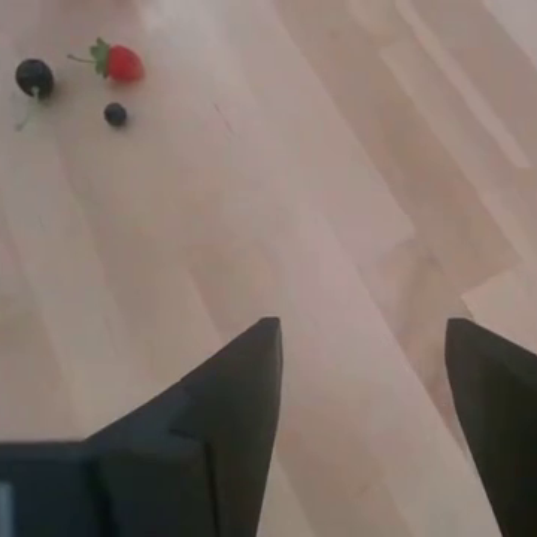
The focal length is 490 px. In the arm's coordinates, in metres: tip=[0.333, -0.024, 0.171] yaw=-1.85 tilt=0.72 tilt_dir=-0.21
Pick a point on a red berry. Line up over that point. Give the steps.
Red berry: at (121, 60)
Where the gripper would land: (363, 413)
Error right in the picture ≈ -0.166 m
Error up in the picture ≈ 0.237 m
Picture right, in the arm's axes = (cos(yaw), sin(yaw)) = (cos(-1.85), sin(-1.85)) = (-0.276, -0.961)
Picture up, in the arm's axes = (-sin(yaw), cos(yaw)) = (0.961, -0.276)
Move = error right * picture right + error up * picture up = -0.166 * (-0.276, -0.961) + 0.237 * (0.961, -0.276) = (0.274, 0.094) m
Goal = tip + move = (0.333, -0.024) + (0.274, 0.094) = (0.607, 0.070) m
Distance to move = sqrt(0.274^2 + 0.094^2) = 0.290 m
Lined up already (within 0.02 m)? 0.290 >= 0.02, so no
